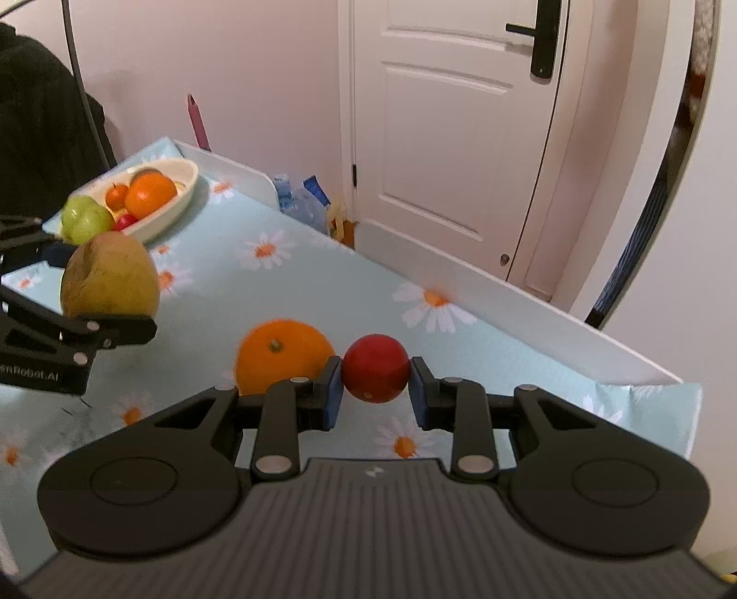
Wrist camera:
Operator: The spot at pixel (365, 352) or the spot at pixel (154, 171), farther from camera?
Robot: spot at pixel (154, 171)
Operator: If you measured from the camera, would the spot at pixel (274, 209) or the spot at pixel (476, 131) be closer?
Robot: spot at pixel (274, 209)
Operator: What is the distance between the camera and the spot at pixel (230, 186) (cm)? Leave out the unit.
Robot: 37.2
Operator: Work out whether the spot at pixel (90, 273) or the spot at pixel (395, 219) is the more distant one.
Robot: spot at pixel (395, 219)
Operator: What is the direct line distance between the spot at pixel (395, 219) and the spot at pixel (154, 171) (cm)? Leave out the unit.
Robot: 118.6
